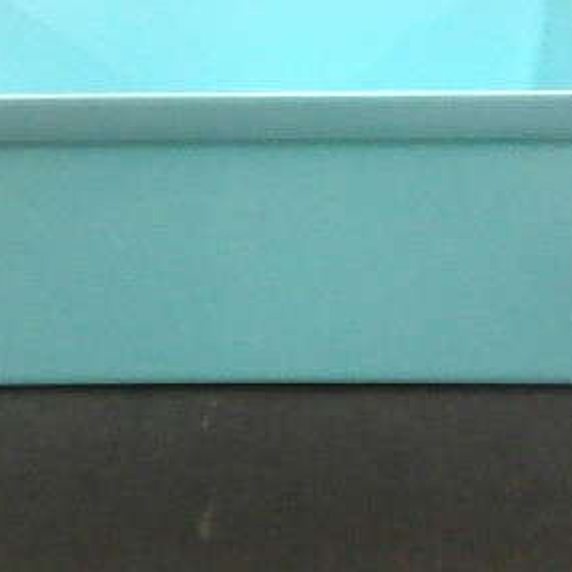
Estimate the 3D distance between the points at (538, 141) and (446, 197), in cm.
3.0
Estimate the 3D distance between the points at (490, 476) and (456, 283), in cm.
5.6
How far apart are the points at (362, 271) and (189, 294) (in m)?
0.05
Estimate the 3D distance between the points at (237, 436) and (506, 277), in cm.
9.3
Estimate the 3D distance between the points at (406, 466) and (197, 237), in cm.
8.9
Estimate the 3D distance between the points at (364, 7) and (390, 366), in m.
0.24
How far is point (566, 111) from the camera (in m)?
0.27
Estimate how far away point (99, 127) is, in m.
0.27
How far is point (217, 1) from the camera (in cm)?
49.1
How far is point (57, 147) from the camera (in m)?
0.28
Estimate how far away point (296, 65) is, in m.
0.50
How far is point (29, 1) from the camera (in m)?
0.49
